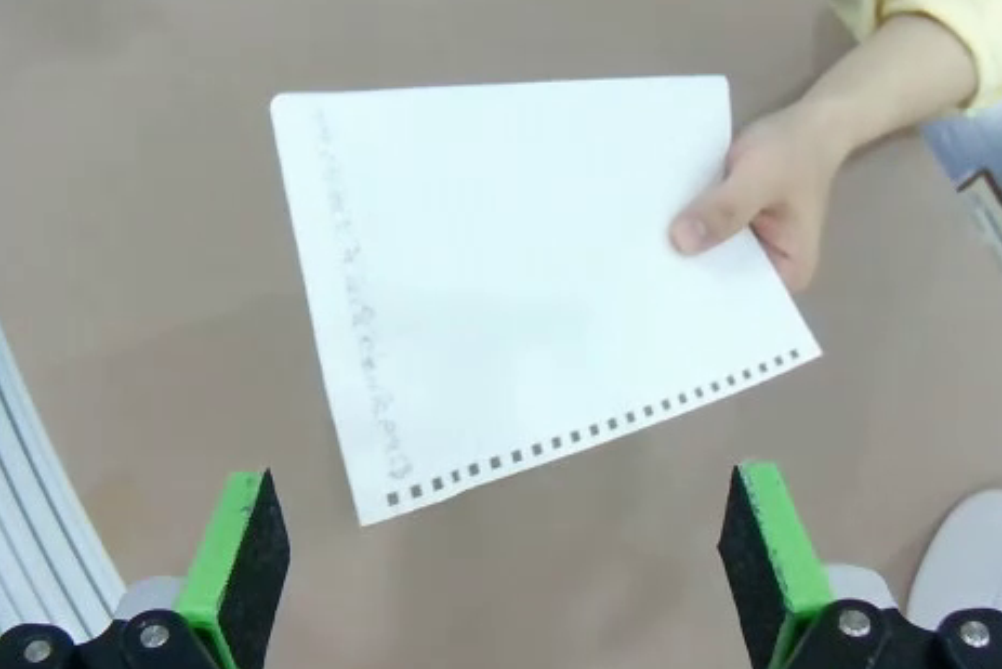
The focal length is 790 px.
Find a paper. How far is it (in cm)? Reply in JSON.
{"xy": [509, 317], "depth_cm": 45.4}
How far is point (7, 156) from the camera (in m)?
0.450
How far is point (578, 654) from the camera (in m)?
0.421
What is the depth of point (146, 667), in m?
0.082
